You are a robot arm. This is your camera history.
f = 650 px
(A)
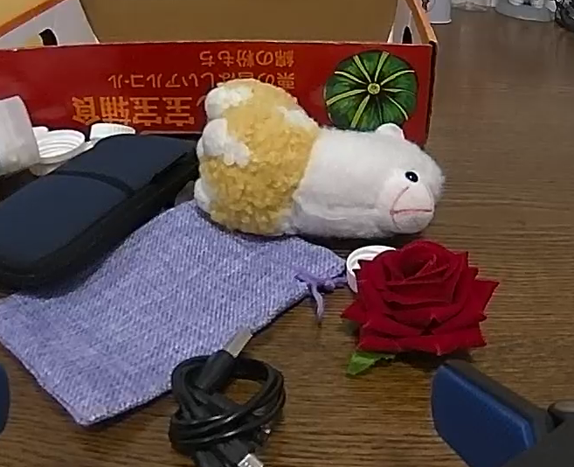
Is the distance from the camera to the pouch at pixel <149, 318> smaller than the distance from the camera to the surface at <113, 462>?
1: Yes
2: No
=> 2
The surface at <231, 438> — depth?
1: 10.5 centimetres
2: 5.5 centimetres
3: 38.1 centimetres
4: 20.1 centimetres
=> 4
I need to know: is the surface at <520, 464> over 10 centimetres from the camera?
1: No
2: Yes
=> 1
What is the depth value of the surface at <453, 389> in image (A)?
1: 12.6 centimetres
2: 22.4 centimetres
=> 1
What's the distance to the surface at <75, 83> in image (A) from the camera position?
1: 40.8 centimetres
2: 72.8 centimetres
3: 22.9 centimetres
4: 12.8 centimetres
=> 1
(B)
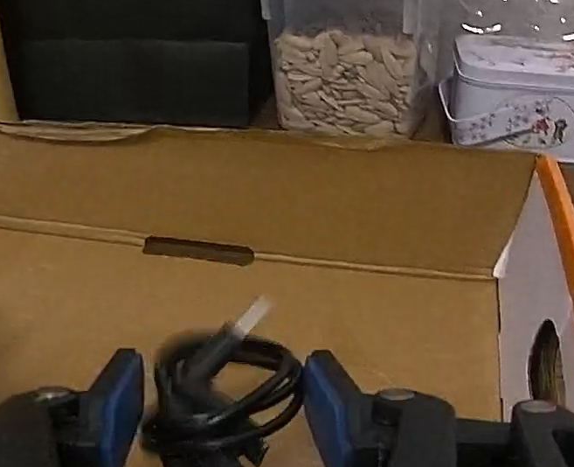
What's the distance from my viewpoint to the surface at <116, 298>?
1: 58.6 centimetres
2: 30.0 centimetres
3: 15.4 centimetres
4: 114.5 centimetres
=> 2
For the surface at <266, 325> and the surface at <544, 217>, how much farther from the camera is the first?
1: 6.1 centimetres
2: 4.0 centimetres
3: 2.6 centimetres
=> 2
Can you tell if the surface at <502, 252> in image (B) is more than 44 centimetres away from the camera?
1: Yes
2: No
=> 2
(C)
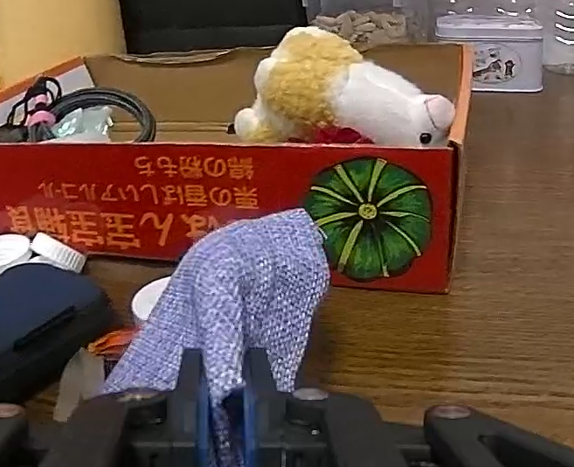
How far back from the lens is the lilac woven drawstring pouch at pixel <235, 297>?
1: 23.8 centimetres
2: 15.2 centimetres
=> 2
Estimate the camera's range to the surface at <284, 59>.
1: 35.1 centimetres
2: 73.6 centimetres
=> 1
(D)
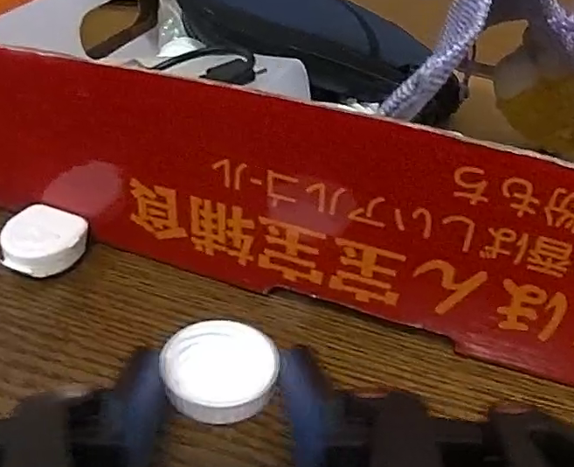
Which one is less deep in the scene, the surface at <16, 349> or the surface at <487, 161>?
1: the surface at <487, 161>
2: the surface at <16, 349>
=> 1
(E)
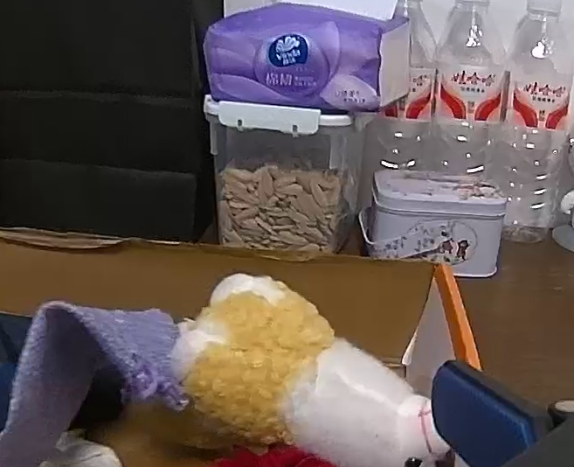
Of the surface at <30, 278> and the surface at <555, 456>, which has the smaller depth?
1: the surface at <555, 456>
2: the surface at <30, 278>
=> 1
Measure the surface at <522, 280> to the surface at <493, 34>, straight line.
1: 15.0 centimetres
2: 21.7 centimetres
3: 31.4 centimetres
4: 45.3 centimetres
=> 2
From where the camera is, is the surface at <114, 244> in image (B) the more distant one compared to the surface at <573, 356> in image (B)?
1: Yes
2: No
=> 1
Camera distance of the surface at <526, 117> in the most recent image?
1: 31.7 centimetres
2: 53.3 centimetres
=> 2
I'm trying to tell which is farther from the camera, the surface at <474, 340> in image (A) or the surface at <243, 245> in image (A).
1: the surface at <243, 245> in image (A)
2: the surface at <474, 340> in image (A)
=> 1
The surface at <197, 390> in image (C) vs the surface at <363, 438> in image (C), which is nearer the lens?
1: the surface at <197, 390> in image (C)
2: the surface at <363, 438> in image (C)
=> 2
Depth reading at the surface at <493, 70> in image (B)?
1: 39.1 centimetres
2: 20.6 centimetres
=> 1
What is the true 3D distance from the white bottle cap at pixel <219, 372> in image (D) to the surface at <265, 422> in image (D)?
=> 1.7 centimetres.
